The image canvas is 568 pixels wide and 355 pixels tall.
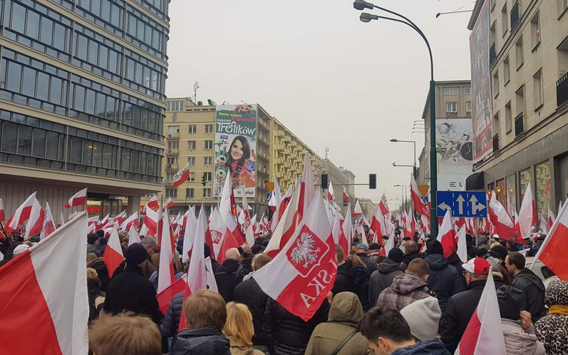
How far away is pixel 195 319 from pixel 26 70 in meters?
30.5

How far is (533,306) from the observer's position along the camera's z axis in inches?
200

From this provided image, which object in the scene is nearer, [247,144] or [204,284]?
[204,284]

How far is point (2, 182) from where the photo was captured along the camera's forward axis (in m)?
29.8

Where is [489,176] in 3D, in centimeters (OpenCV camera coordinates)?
(1370, -7, 3366)

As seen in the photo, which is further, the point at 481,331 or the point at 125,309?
the point at 125,309

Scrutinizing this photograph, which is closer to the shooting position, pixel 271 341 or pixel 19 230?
pixel 271 341

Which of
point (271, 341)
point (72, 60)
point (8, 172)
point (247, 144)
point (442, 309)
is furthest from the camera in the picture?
point (247, 144)

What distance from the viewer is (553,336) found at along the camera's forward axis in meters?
3.87

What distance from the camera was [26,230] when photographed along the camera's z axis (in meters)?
14.5

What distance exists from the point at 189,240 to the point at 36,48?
83.3 feet

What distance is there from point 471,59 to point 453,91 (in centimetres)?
4135

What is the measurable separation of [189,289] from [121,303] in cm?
73

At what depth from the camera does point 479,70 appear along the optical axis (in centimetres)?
3415

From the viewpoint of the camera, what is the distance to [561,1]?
19.0 meters

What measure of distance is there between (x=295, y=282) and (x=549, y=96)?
754 inches

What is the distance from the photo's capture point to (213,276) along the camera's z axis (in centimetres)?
604

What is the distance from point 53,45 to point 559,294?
1305 inches

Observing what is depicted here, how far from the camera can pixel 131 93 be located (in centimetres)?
3864

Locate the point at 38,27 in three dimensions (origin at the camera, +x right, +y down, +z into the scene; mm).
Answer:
(-14587, -8923, 30095)

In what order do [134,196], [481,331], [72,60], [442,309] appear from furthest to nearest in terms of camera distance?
[134,196], [72,60], [442,309], [481,331]

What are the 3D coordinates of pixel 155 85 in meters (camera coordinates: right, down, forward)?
(-10.71, -7.64, 42.18)

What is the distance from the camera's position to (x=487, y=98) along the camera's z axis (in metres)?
31.7
